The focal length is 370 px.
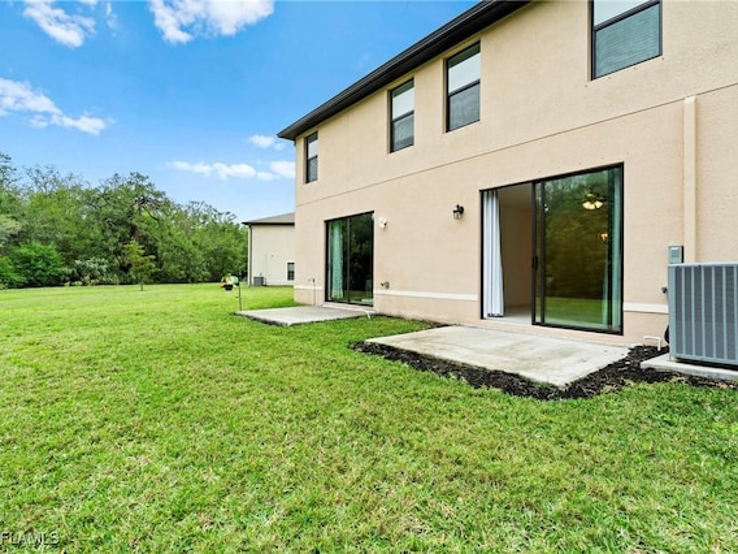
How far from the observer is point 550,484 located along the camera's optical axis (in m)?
1.98

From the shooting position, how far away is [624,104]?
15.7 ft

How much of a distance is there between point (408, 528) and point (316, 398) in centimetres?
181

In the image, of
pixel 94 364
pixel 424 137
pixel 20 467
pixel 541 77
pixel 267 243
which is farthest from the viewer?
pixel 267 243

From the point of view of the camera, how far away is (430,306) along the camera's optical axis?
24.7 feet

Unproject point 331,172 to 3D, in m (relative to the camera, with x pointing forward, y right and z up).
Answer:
(10.28, -0.99, 2.87)

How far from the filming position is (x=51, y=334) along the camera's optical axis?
22.0ft

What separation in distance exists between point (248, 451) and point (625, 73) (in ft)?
20.0

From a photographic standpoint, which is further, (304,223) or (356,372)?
(304,223)

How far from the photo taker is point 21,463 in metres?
2.46

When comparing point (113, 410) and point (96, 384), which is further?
point (96, 384)

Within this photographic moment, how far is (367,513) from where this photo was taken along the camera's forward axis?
6.05ft

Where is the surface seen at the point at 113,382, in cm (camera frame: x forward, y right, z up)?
(405, -267, -111)

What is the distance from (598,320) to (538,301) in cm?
94

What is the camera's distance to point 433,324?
714 cm

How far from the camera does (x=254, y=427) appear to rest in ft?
9.44

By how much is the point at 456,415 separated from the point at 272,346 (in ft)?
11.0

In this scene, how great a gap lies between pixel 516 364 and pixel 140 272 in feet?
87.1

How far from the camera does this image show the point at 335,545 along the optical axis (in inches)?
64.6

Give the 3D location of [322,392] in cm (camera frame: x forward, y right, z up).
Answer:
(359, -43, -110)

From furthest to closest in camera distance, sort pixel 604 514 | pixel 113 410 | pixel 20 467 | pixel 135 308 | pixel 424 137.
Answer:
pixel 135 308, pixel 424 137, pixel 113 410, pixel 20 467, pixel 604 514

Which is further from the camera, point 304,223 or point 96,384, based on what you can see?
point 304,223

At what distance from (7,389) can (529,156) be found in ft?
23.3
